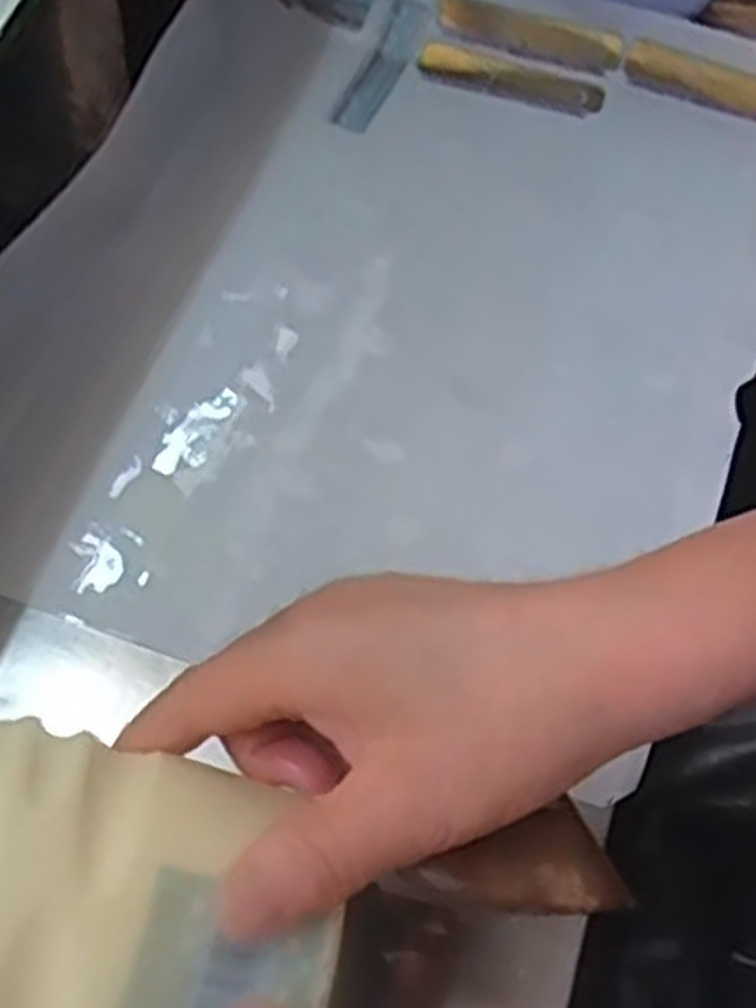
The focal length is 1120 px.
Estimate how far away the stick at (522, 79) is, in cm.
55.7
